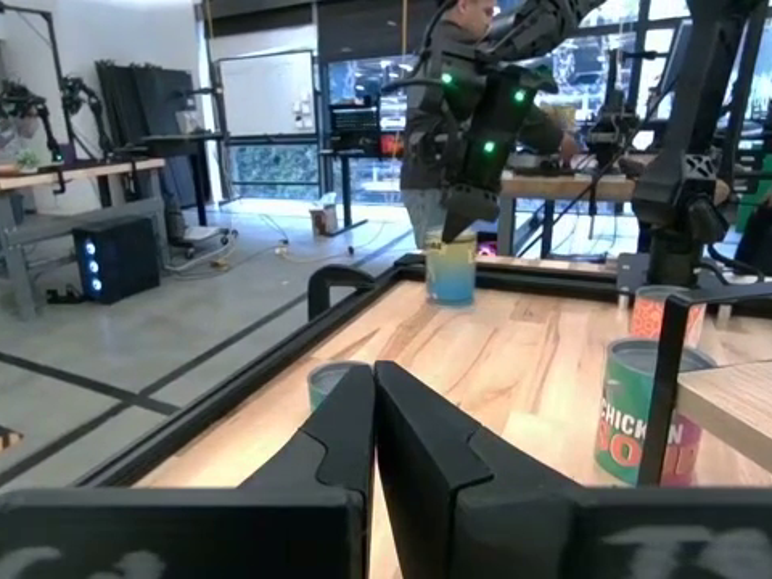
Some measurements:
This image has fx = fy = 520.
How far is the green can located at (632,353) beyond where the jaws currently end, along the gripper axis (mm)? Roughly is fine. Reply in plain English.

Counting only the direction the gripper points, the green can located at (632,353) is ahead of the jaw tips by 237mm.

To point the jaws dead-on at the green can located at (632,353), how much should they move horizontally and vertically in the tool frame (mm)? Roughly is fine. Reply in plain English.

Aligning the claw with the green can located at (632,353) in gripper coordinates takes 210mm to the right and 109mm down.

